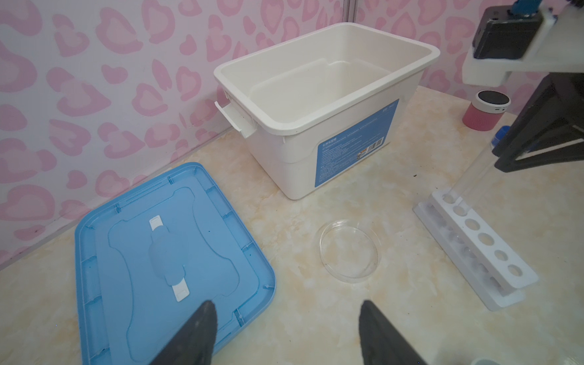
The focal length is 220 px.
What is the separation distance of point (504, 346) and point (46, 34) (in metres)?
0.72

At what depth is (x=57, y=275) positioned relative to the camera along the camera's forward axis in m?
0.35

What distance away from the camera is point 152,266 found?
1.121 feet

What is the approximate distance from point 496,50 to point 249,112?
0.25m

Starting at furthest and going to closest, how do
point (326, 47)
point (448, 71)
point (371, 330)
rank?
point (448, 71)
point (326, 47)
point (371, 330)

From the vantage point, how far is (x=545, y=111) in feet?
0.64

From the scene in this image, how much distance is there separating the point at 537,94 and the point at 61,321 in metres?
0.62

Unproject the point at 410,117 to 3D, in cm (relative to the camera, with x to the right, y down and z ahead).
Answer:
(28.9, -14.8, 55.2)

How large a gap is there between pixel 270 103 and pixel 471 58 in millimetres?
359

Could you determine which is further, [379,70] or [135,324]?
[379,70]

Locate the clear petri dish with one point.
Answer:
[349,251]

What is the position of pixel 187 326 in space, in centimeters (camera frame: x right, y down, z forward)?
(-3.6, 4.7, 7.5)

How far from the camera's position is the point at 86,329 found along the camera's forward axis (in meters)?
0.29

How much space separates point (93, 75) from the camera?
366 millimetres

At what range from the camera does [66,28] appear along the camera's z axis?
324mm

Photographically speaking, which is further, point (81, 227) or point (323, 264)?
point (81, 227)

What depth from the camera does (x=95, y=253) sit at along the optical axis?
1.195 feet

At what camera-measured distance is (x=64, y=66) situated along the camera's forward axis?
1.111 feet
